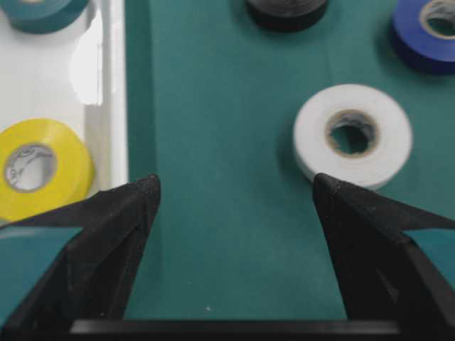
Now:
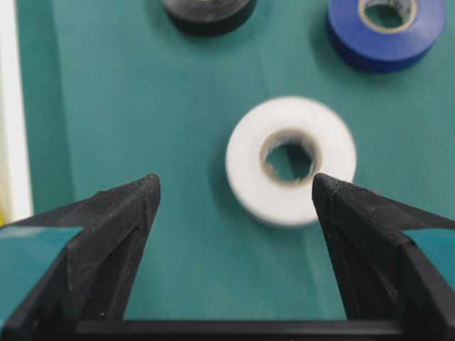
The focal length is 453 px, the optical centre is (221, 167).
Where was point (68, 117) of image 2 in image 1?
[155, 88]
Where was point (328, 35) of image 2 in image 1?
[390, 40]
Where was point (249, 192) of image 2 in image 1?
[312, 159]
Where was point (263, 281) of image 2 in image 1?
[318, 241]
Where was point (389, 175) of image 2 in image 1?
[439, 162]
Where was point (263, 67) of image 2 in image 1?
[330, 62]
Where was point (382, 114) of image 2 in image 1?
[436, 109]
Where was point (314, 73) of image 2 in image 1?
[376, 70]
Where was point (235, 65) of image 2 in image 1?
[305, 57]
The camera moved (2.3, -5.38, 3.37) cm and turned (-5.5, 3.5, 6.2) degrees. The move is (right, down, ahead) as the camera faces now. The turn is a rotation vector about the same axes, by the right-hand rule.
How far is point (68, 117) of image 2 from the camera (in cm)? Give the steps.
Same point in image 1: (155, 88)
Lens distortion: small
With the camera's turn undone = (155, 88) rotated by (5.5, -3.5, -6.2) degrees = (114, 51)
Parallax in y = 51 − 117 = -66 px
Pixels from centre = 51 − 167 = -116 px
Depth = (focal length × move down − pixels from centre × move ahead) / parallax = (453 × (-5.38) − (-116) × 3.37) / (-66) = (-2437.14 − (-390.92)) / (-66) = -2046.22 / (-66) = 31.0 cm
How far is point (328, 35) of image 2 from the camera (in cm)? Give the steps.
Same point in image 1: (390, 40)
Lens distortion: small
With the camera's turn undone = (390, 40) rotated by (5.5, -3.5, -6.2) degrees = (347, -22)
Parallax in y = -22 − 35 = -57 px
Pixels from centre = -22 − 167 = -189 px
Depth = (focal length × move down − pixels from centre × move ahead) / parallax = (453 × (-5.38) − (-189) × 3.37) / (-57) = (-2437.14 − (-636.93)) / (-57) = -1800.21 / (-57) = 31.6 cm
